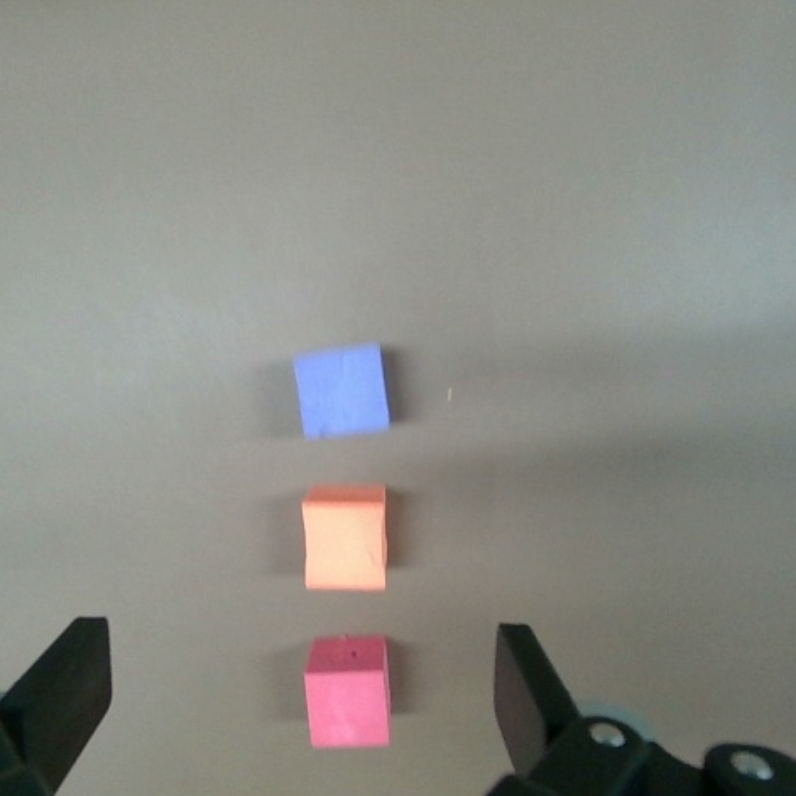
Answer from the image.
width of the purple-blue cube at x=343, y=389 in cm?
6.3 cm
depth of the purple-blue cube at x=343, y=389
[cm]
46.3 cm
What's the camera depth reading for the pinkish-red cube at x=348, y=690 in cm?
49.0 cm
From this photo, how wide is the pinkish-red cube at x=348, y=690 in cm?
6.4 cm
